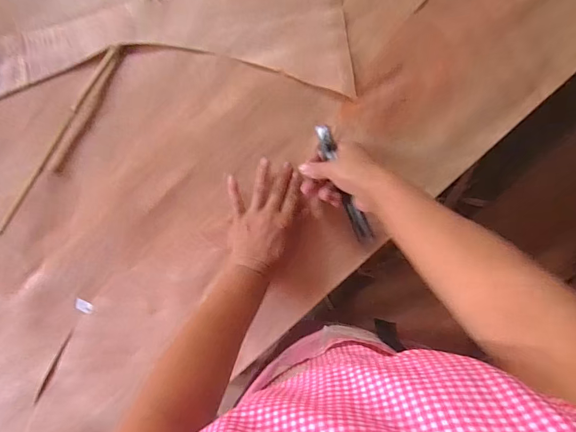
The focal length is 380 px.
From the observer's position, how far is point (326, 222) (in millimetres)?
513

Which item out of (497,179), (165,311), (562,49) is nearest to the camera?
(165,311)

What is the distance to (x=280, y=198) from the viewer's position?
488 mm

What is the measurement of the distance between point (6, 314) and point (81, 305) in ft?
0.350

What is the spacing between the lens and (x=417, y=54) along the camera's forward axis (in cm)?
53.1

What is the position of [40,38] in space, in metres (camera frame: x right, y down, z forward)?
(-0.345, -0.244, 0.546)

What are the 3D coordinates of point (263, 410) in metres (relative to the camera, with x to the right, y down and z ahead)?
(-0.017, 0.130, 0.244)

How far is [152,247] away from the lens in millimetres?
501

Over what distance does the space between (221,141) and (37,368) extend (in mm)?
388

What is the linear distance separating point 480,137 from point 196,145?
38.1 centimetres

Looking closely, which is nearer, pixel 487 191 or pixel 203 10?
pixel 203 10

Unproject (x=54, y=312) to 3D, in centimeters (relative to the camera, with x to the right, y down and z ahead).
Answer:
(-31.6, 13.1, 49.6)

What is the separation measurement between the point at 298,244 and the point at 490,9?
399 millimetres

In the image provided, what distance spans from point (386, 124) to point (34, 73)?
19.20 inches

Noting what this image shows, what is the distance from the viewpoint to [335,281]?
0.513 m

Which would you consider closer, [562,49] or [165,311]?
[165,311]

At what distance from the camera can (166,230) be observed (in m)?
0.503

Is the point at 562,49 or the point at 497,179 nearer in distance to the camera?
the point at 562,49

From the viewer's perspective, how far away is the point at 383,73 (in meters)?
0.525

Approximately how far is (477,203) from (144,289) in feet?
4.079

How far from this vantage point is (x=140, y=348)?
485 mm

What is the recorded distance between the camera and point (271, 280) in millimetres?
512

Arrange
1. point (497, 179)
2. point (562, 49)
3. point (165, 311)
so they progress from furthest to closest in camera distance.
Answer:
point (497, 179) → point (562, 49) → point (165, 311)
